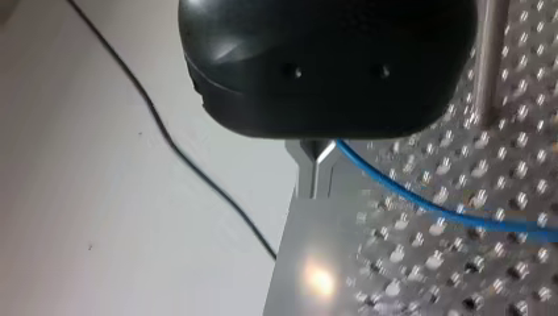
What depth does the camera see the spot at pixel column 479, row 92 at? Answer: About 9.0 inches.
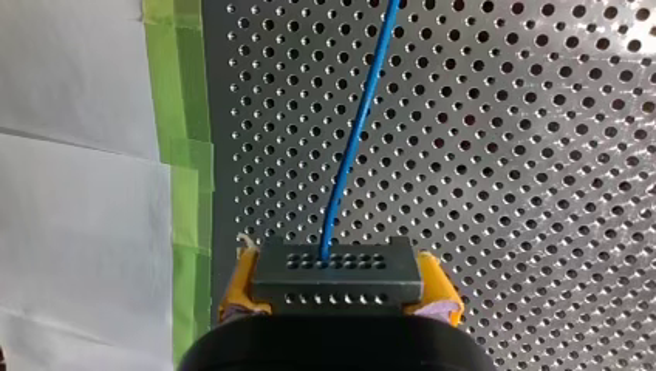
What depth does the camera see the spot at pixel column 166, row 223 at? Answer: About 17.8 inches.
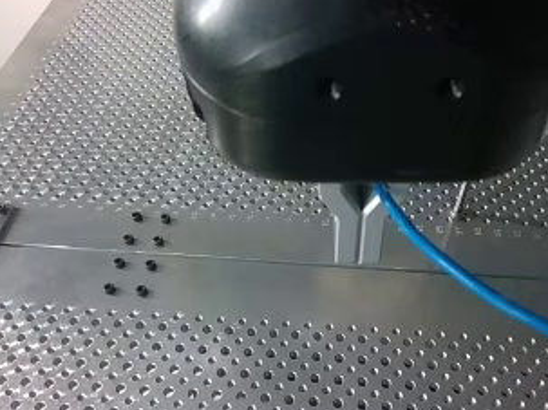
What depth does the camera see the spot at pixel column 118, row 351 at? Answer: About 19.1 inches.
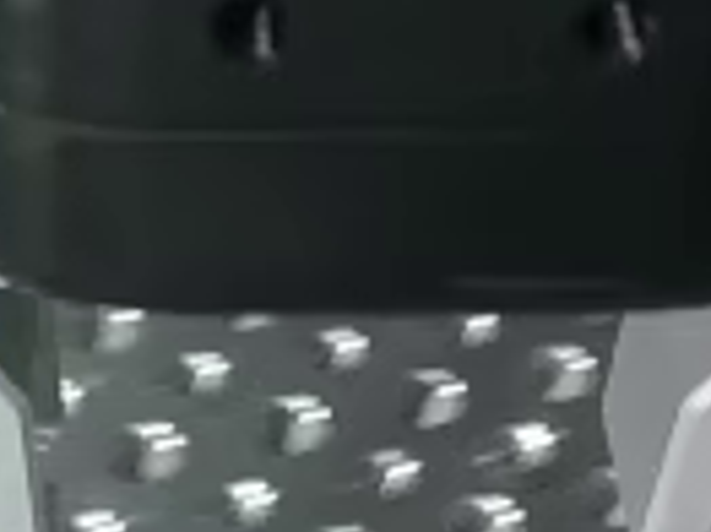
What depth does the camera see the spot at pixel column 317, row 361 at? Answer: About 8.6 inches.
